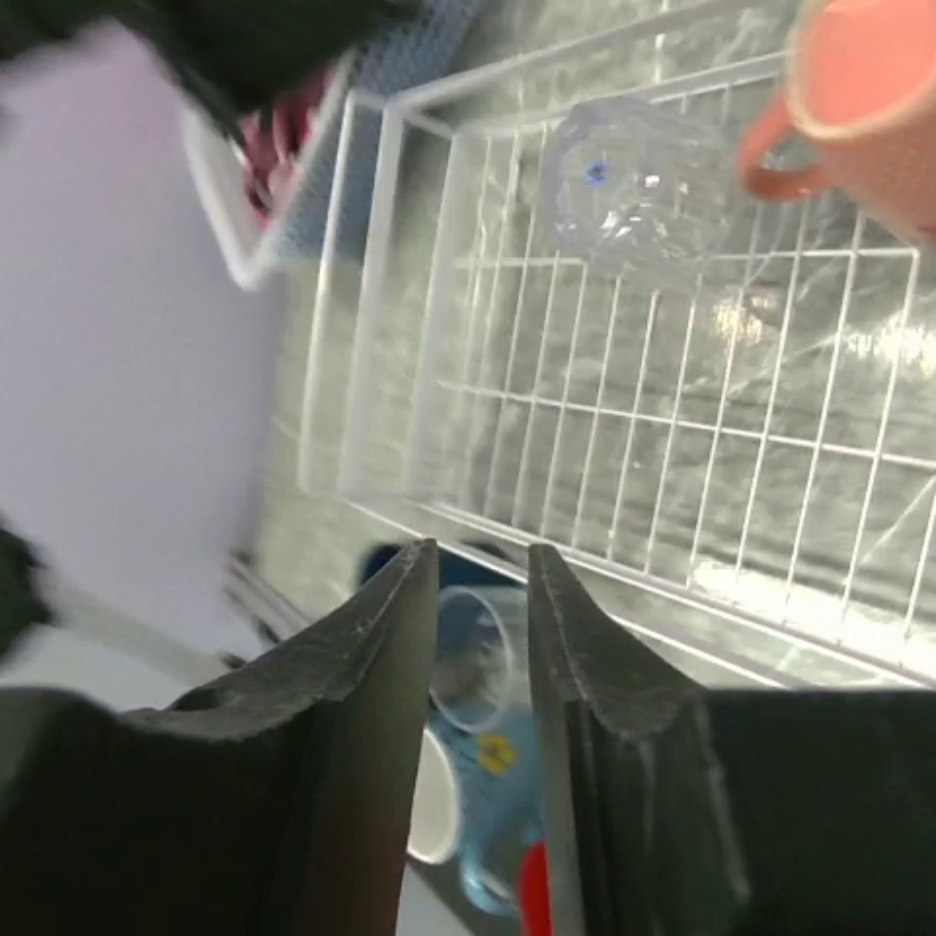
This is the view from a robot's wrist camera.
Operator: How far to go forward till I'm level with the mug @ <931, 106>?
Robot: 13.3 cm.
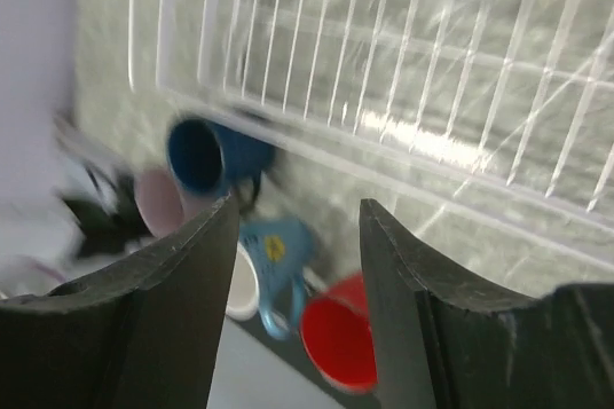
Operator: How far to go forward till I'm level with the mug @ <274, 249>?
Robot: 12.5 cm.
